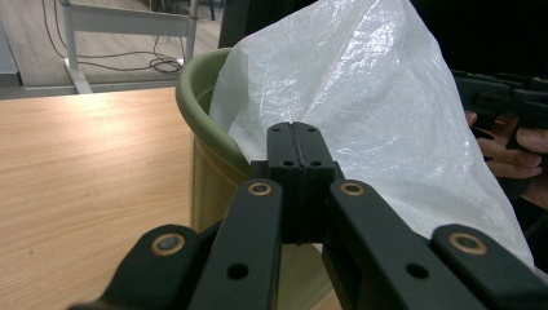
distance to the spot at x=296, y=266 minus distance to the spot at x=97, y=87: -141.3 centimeters
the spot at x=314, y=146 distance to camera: 9.8 centimeters
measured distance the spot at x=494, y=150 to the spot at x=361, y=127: 19.8 centimeters
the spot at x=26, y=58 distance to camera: 162.1 centimeters
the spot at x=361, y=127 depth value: 14.8 centimeters
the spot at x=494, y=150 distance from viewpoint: 26.1 centimeters
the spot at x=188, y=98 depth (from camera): 16.5 centimeters
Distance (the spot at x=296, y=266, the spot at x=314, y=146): 12.0 centimeters
